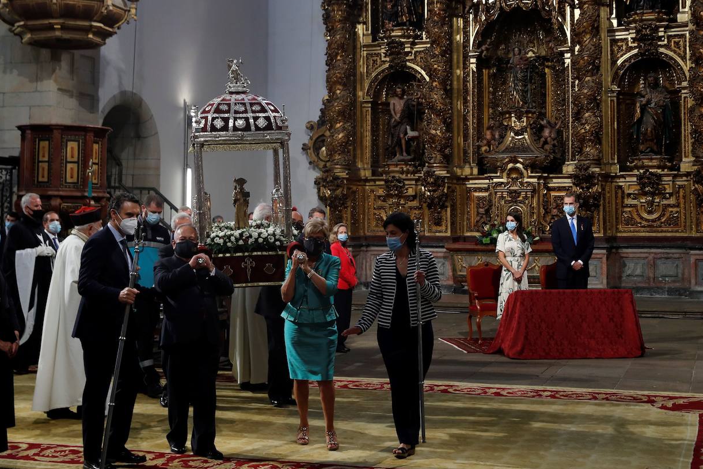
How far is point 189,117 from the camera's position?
60.2 ft

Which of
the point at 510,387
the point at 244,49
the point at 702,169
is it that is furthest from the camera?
the point at 244,49

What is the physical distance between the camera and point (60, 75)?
50.5ft

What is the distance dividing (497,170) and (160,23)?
22.1 feet

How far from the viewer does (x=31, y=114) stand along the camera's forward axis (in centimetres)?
1537

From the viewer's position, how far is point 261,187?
20.5 m

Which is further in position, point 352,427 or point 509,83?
point 509,83

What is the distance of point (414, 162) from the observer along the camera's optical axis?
63.1 feet

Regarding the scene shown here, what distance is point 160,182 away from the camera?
17.5m

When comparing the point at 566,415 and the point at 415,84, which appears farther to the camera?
the point at 415,84

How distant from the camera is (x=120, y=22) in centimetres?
1442

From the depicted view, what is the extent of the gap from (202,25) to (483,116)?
565 cm

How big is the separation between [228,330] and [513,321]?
320cm

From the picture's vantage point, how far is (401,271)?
263 inches

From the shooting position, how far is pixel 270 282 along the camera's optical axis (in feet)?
28.1

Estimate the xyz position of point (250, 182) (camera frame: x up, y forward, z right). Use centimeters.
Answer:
(106, 2001, -204)

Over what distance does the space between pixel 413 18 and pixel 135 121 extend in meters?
5.74

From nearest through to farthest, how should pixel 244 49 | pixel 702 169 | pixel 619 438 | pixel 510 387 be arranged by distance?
pixel 619 438, pixel 510 387, pixel 702 169, pixel 244 49

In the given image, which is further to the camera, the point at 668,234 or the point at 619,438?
the point at 668,234

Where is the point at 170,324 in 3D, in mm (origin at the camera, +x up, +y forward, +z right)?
(-581, 6415, -1177)

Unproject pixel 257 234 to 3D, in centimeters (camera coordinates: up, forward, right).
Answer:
(0, 871, -83)

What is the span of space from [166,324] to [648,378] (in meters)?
5.25

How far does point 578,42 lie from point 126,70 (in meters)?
8.00
